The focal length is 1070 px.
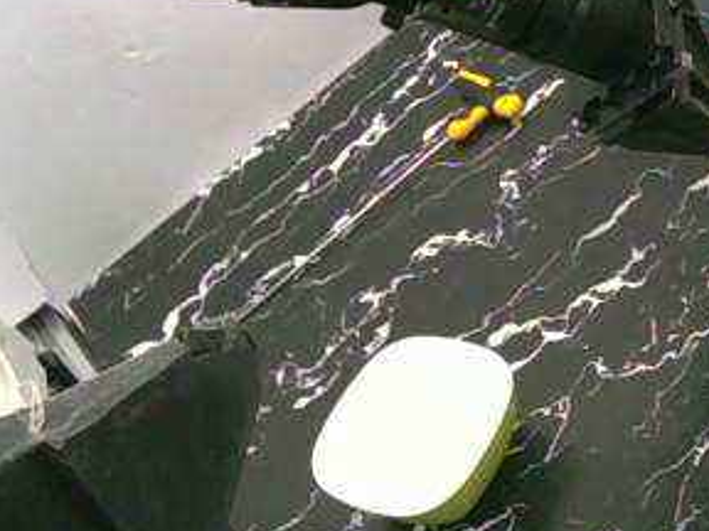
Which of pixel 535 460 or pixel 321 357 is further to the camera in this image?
pixel 321 357

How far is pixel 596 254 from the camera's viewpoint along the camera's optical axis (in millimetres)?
647

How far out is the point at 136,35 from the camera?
2.755 feet

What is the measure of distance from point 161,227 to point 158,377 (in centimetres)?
78.9

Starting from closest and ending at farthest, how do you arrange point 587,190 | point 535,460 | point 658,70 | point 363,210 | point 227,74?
point 658,70 < point 535,460 < point 587,190 < point 363,210 < point 227,74

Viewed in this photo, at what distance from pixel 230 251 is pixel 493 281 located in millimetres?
237

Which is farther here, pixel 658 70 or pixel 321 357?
pixel 321 357

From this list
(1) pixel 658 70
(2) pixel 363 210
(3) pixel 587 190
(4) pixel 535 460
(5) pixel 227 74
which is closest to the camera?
(1) pixel 658 70

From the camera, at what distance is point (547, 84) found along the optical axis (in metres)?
0.783

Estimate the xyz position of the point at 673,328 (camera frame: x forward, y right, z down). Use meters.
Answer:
(0.580, 0.178, 0.036)

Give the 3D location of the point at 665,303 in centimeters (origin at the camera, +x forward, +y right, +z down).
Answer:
(59.4, 17.8, 2.3)

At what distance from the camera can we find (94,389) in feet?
0.402

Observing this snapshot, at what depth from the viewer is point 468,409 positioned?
1.835 feet

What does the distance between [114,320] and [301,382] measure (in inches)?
8.03

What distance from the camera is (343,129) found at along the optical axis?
0.873m

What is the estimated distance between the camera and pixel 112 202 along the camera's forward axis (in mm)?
883

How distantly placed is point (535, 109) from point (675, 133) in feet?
0.835

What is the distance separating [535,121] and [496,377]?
0.265 metres

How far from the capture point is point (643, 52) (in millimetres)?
500

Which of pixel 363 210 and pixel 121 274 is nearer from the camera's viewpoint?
pixel 363 210

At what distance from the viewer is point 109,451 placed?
0.371 ft

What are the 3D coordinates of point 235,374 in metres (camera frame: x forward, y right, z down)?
(0.149, -0.015, 0.014)

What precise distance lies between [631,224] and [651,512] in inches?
7.92
